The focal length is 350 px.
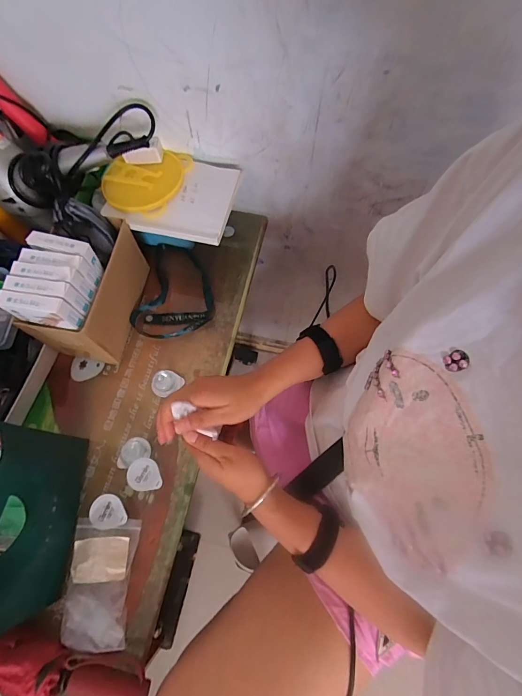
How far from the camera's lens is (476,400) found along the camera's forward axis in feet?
0.82

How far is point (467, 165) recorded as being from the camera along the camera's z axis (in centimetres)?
25.4

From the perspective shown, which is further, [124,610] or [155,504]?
[155,504]

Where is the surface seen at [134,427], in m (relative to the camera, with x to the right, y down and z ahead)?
(-0.196, 0.124, 0.548)

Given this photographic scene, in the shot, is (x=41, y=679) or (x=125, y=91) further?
(x=125, y=91)

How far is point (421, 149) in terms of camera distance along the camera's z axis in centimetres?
49.0

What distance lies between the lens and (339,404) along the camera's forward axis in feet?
1.38

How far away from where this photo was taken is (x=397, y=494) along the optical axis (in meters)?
0.28

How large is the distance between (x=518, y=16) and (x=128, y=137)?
0.47 meters

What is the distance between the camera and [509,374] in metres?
0.23

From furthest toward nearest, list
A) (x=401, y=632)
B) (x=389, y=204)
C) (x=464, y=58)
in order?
(x=389, y=204) > (x=464, y=58) > (x=401, y=632)

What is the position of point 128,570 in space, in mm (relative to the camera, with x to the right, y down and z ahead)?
(-171, 288, 456)

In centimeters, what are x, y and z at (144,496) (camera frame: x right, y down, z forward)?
(-16.9, 21.6, 51.4)

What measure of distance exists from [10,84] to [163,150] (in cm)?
23.0

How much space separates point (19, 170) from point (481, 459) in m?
0.65

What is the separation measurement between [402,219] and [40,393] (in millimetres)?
570

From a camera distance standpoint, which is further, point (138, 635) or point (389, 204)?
point (389, 204)

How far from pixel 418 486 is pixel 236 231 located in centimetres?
54.2

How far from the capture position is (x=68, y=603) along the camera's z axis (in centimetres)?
44.1

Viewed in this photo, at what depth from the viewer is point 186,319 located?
1.950ft

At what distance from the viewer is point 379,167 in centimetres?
52.8

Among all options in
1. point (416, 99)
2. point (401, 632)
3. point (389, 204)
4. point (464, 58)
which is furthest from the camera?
point (389, 204)

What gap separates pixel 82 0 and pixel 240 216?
13.90 inches
